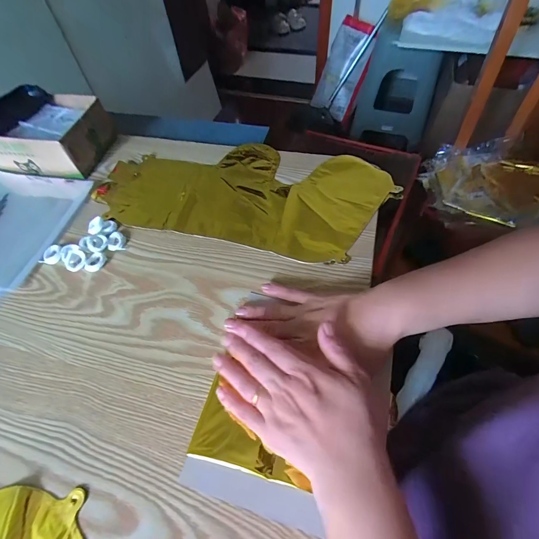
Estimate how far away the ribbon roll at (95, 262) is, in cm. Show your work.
Edge pixels: (85, 262), (106, 262)
Actual size ~ 2.7 cm
Size in the image = 106 - 85 = 21 px
Focal length ~ 310 px
Distance from the camera = focal length * actual size / size in the image = 310 * 2.7 / 21 = 39.9 cm
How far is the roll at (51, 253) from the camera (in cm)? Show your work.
Edge pixels: (39, 260), (60, 259)
Actual size ~ 2.8 cm
Size in the image = sqrt((60 - 39)**2 + (260 - 259)**2) = 21 px
Distance from the camera = focal length * actual size / size in the image = 310 * 2.8 / 21 = 41.3 cm
